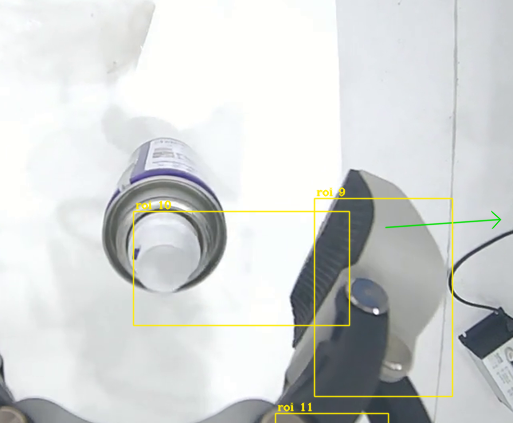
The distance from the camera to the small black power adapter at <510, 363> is 38.8 inches.
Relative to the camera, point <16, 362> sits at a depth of 9.6 inches.
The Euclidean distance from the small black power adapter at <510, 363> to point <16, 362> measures 41.0 inches.
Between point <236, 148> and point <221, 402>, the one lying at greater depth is point <221, 402>.
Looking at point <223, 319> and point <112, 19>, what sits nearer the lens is point <112, 19>.
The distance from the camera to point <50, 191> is 8.2 inches.
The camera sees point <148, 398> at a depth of 10.6 inches.
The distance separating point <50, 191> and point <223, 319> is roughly 5.4 inches.
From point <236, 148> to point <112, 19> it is 3.9 inches.
